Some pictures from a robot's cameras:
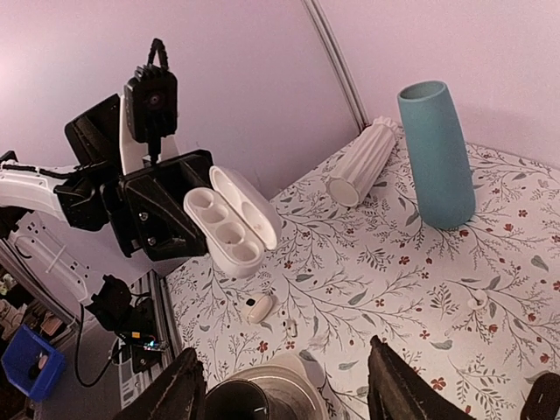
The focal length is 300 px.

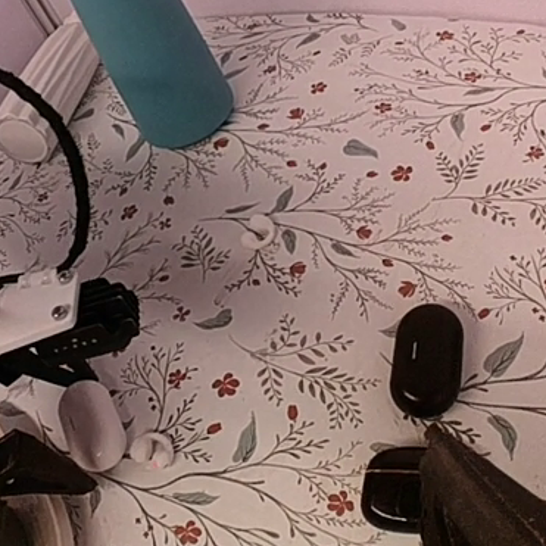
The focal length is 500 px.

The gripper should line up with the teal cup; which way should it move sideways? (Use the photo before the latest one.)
Right

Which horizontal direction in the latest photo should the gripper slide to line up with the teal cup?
Left

